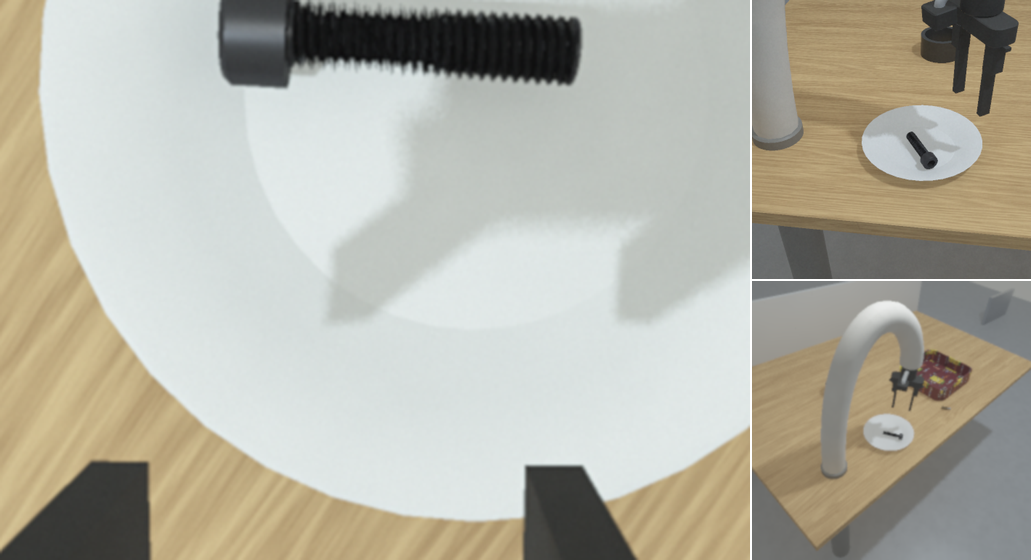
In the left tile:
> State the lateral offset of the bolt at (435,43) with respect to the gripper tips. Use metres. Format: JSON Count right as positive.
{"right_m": 0.017}
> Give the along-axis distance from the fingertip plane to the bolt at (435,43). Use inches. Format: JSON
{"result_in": 2.6}
